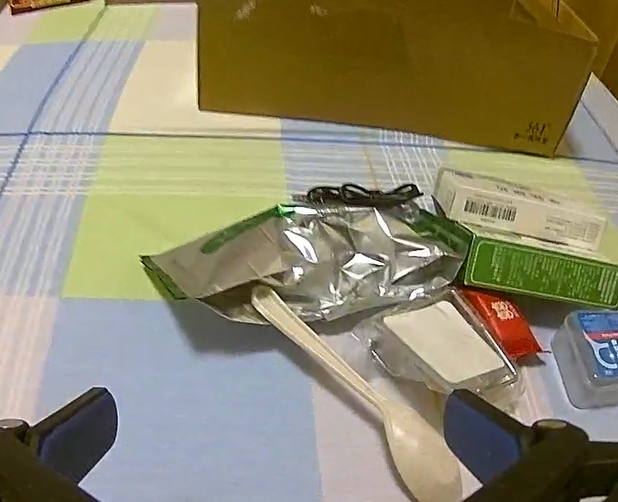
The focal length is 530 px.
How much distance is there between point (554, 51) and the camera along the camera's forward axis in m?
0.382

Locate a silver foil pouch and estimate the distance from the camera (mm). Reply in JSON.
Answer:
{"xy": [328, 261], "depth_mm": 299}

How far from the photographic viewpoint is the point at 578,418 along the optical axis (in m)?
0.280

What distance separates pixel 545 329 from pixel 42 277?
1.074ft

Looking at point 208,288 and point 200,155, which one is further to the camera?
point 200,155

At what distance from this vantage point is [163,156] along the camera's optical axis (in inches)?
15.51

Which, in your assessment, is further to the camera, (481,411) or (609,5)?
(609,5)

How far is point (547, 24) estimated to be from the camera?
18.00 inches

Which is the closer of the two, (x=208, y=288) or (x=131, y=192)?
(x=208, y=288)

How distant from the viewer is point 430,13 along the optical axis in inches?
14.38

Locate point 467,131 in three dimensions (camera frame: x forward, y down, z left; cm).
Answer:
(45.1, -10.7, -14.2)

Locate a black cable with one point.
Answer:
(358, 192)

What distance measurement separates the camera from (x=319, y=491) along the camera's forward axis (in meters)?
0.236

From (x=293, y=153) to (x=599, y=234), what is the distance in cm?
24.4

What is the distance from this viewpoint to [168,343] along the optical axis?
0.283 meters

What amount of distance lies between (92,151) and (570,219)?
0.362 metres

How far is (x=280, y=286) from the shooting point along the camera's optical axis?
281 mm

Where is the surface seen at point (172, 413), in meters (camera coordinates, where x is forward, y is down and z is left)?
(0.255, 0.083, 0.069)

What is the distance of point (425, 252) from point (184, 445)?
17.2cm

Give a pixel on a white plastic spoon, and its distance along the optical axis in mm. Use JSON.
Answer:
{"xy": [363, 395], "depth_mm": 251}
